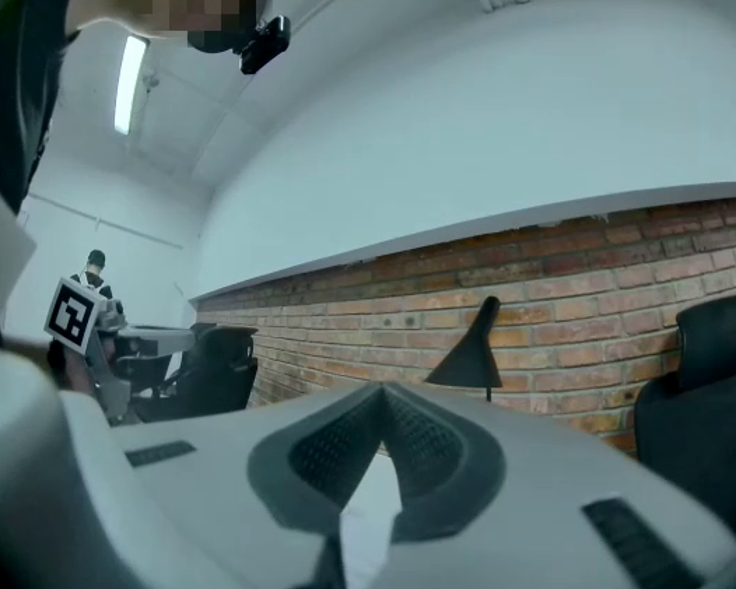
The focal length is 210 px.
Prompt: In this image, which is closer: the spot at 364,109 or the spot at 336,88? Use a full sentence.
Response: Looking at the spot at 364,109 and the spot at 336,88, what sits nearer the lens is the spot at 364,109.

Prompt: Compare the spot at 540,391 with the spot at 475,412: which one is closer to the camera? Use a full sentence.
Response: For the spot at 540,391 versus the spot at 475,412, closer to the camera is the spot at 475,412.

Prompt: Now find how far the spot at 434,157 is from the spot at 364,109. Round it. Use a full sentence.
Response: A straight line from the spot at 364,109 to the spot at 434,157 would be 0.59 m long.

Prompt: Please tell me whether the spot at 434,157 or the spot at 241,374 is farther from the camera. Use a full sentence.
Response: Of the spot at 434,157 and the spot at 241,374, the one with the larger depth is the spot at 241,374.

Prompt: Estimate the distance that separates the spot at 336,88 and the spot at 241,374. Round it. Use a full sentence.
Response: The distance separating the spot at 336,88 and the spot at 241,374 is roughly 1.77 m.

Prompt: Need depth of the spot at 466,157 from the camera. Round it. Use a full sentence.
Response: Measured from the camera, the spot at 466,157 is 0.49 m away.

